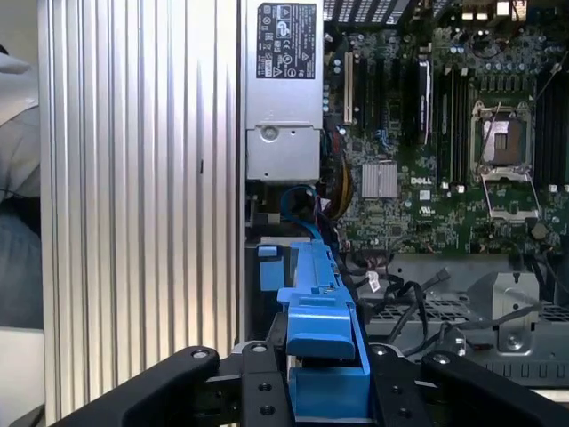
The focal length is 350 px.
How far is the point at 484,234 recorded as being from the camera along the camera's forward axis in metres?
0.445

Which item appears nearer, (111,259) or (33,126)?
(111,259)

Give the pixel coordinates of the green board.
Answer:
[427, 134]

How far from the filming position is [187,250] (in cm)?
48.1

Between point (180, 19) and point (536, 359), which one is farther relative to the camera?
point (180, 19)

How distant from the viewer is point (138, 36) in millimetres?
465

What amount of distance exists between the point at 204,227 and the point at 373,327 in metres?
0.251

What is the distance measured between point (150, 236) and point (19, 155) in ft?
1.245

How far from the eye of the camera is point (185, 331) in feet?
1.585

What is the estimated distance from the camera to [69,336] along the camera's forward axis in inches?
19.20

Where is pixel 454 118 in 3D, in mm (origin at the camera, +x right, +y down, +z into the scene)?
(207, -121, 427)

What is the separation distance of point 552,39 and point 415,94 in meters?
0.211

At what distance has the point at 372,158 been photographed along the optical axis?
441 millimetres

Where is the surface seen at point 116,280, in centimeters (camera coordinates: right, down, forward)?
(-23.4, 8.7, 48.3)

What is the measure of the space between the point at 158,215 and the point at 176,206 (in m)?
0.028

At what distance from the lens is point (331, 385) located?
0.102 m

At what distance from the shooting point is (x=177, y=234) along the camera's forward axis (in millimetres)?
475

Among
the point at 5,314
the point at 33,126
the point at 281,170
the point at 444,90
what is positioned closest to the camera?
the point at 281,170
